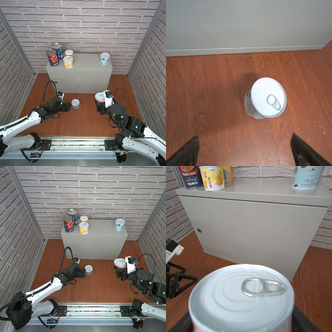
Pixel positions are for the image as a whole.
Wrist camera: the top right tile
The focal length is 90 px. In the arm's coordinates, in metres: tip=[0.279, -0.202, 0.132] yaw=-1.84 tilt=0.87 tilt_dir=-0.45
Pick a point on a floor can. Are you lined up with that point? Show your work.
Floor can: at (266, 97)
Spot straight below the gripper: (233, 133)
Error right in the image: about 0.056 m
Error up in the image: about 0.061 m
Image right, in the arm's axes = (cos(yaw), sin(yaw)) = (cos(-1.84), sin(-1.84)) = (-0.266, -0.964)
Image up, in the arm's axes = (-sin(yaw), cos(yaw)) = (0.964, -0.266)
Move = error right * image right + error up * image up = 0.056 * (-0.266, -0.964) + 0.061 * (0.964, -0.266) = (0.044, -0.070) m
Target = tip + move = (0.279, -0.202) + (0.044, -0.070) = (0.323, -0.272) m
Length of the move = sqrt(0.044^2 + (-0.070)^2) = 0.083 m
Lined up (within 0.02 m)? 0.083 >= 0.02, so no
